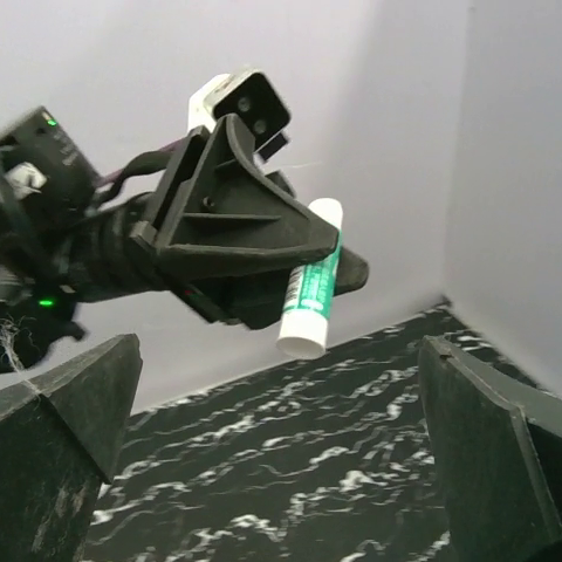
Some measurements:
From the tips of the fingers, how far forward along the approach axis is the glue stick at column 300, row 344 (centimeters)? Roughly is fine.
The glue stick at column 300, row 344 is 3cm ahead.
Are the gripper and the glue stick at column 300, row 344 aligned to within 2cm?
Nope.
